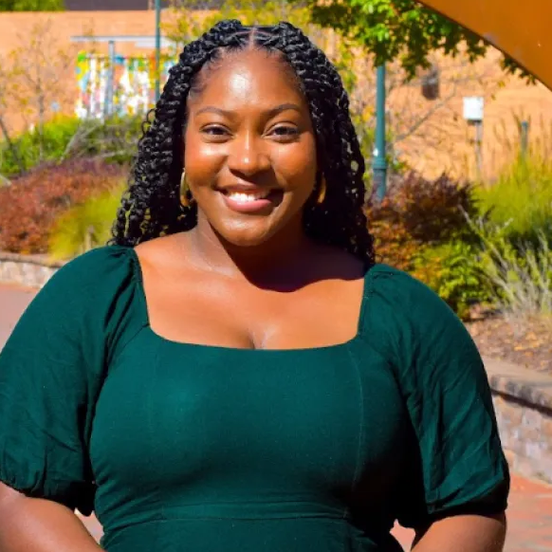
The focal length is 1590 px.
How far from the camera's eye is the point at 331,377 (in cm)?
252

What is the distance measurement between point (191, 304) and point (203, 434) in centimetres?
28

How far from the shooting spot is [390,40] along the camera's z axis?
1359cm

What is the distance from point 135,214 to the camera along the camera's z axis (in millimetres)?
2920

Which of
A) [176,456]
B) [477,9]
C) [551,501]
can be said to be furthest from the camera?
[551,501]

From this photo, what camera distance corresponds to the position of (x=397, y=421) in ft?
8.32

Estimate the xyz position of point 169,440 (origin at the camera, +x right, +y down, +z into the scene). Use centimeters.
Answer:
(-16, 25, 244)

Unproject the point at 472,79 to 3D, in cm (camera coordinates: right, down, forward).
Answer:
(271, -271, 2192)

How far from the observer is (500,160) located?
63.3ft

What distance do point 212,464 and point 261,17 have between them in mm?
19753

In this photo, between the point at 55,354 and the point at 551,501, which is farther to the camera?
the point at 551,501

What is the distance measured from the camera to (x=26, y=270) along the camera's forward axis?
68.8 ft

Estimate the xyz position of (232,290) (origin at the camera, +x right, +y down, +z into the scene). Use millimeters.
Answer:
(-73, 25, 2687)

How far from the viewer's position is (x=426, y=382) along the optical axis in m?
2.59

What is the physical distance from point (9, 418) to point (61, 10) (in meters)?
47.6

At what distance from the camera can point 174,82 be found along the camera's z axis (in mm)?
2800

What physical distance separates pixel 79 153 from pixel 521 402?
17827 mm

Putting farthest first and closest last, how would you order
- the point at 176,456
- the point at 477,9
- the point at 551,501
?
the point at 551,501 > the point at 477,9 > the point at 176,456

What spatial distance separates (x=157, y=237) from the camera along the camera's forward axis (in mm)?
2876

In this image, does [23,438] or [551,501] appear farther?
[551,501]

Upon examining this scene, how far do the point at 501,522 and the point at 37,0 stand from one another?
49.7 meters

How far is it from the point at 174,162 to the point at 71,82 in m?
36.9

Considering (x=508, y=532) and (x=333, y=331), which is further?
(x=508, y=532)
